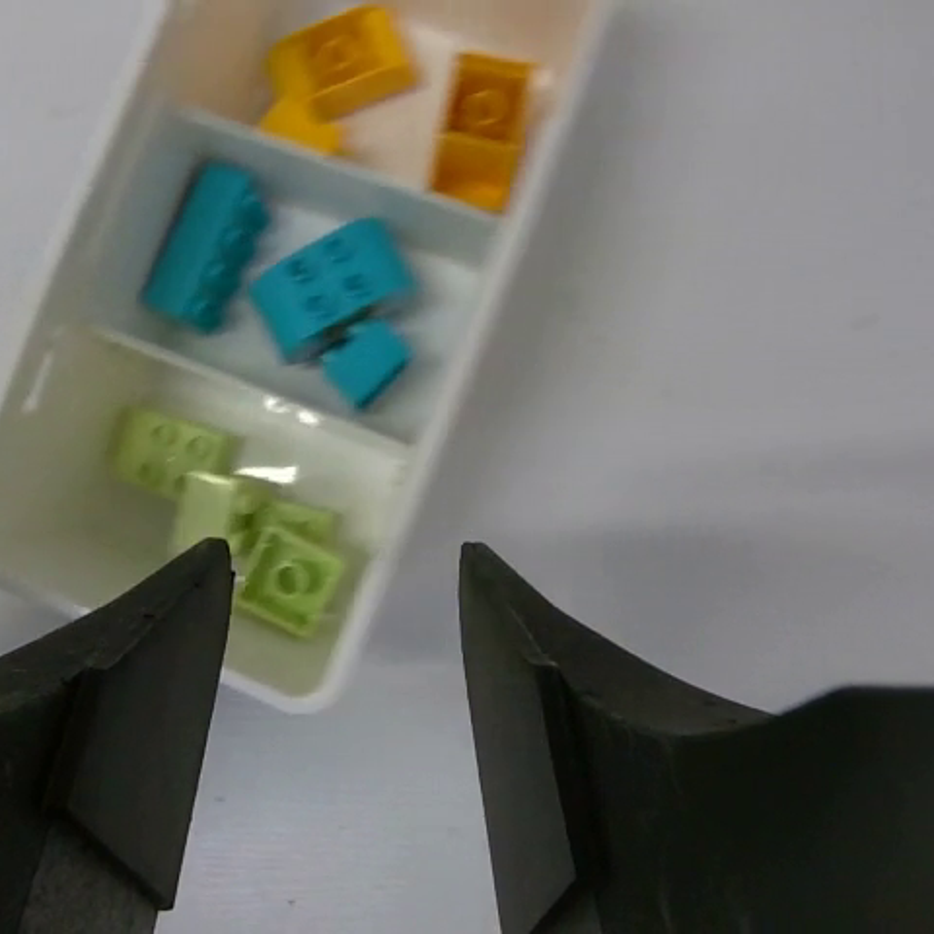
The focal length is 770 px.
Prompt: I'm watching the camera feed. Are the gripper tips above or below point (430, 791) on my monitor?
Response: above

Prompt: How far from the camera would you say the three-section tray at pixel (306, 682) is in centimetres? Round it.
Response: 25

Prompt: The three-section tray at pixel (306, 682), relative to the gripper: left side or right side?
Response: left

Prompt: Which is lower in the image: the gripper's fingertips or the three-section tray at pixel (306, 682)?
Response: the three-section tray at pixel (306, 682)

